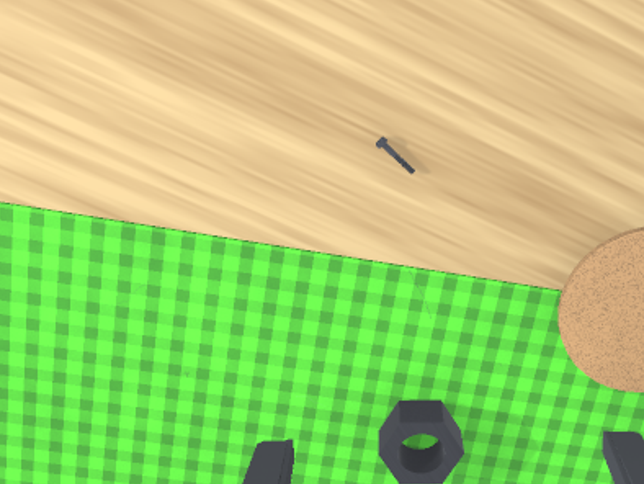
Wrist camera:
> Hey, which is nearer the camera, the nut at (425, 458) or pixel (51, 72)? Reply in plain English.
Measured from the camera, the closer of the nut at (425, 458) and pixel (51, 72) is pixel (51, 72).
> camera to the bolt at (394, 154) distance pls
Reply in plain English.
The image puts the bolt at (394, 154) at a depth of 41 centimetres.
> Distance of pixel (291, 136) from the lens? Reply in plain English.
The distance between the lens and pixel (291, 136) is 41 centimetres.
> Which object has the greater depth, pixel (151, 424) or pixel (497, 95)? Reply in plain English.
Between pixel (151, 424) and pixel (497, 95), the more distant from the lens is pixel (151, 424).
